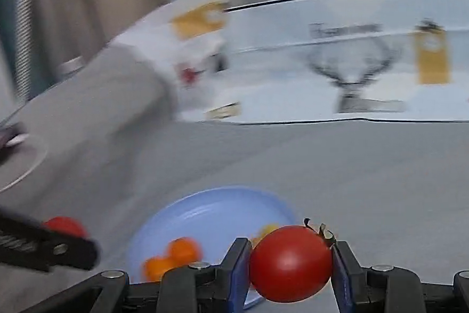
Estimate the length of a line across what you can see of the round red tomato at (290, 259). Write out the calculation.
True size ≈ 2.7 cm
Edges: (290, 226), (290, 302)
Apparent size = 302 - 226 = 76 px
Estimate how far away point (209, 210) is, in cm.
49.2
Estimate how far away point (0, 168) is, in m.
0.382
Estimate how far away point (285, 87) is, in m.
0.770
